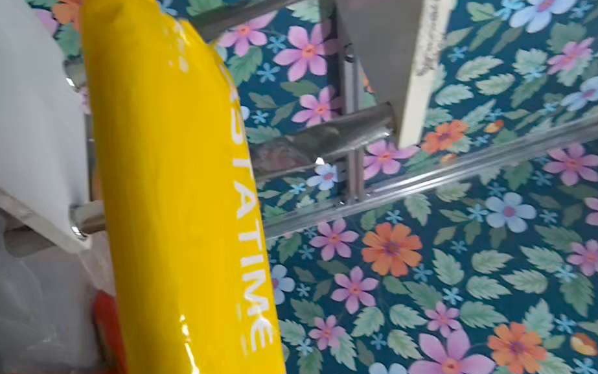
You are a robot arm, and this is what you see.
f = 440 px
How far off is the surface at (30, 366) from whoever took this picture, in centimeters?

31

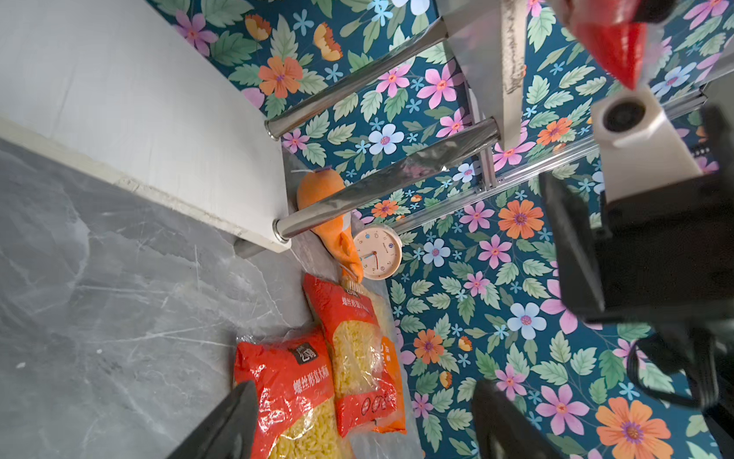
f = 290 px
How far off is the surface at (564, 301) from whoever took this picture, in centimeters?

17

